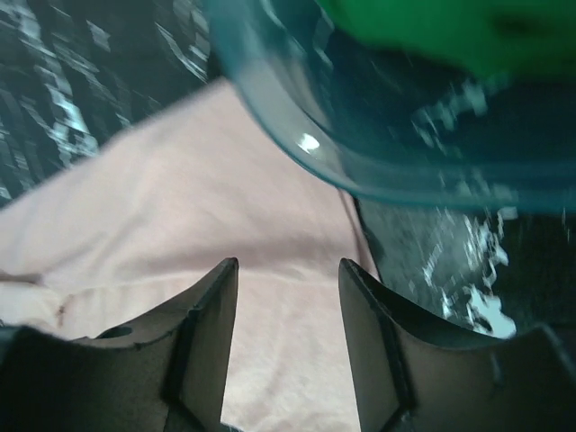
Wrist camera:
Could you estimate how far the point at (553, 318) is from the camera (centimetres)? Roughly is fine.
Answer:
Somewhere near 20 cm.
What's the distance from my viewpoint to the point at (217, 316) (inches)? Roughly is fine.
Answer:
Approximately 4 in.
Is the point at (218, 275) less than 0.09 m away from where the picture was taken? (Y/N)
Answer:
N
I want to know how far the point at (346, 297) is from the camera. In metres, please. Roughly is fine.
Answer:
About 0.13 m from the camera.
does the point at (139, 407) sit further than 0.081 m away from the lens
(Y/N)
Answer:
N
